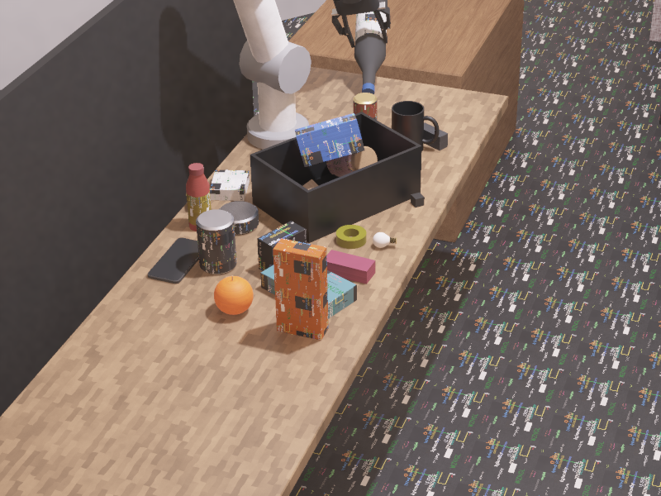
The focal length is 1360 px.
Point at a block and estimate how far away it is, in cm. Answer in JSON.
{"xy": [350, 266], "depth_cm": 264.3}
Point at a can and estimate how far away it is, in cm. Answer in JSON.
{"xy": [243, 216], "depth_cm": 279.4}
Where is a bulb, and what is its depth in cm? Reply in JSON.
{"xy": [382, 240], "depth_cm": 273.0}
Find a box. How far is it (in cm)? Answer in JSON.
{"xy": [229, 185], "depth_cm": 291.2}
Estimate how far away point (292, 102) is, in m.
3.075
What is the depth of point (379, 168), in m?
2.803
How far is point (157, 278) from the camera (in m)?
2.662
